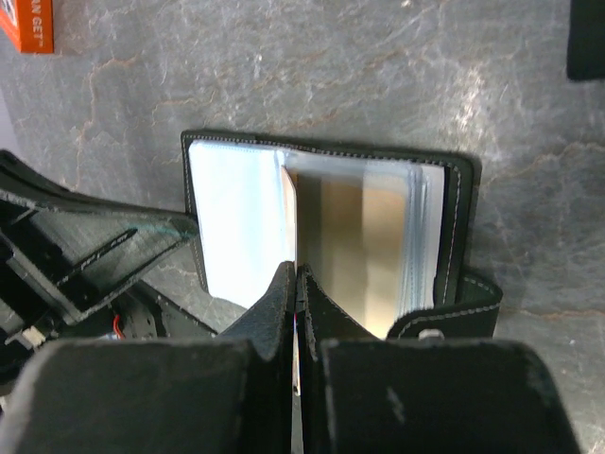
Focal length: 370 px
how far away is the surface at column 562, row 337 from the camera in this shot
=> Somewhere near 118 millimetres.
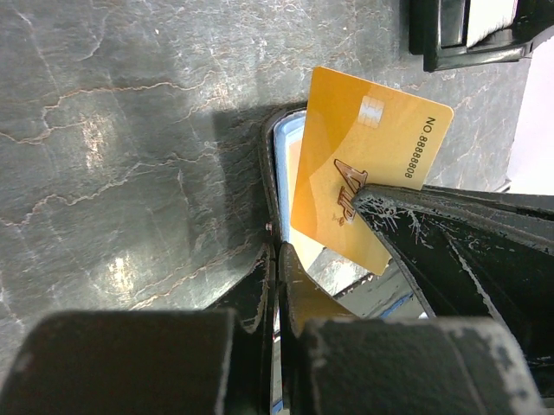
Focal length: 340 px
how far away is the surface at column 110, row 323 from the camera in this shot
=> Somewhere near 33 millimetres.
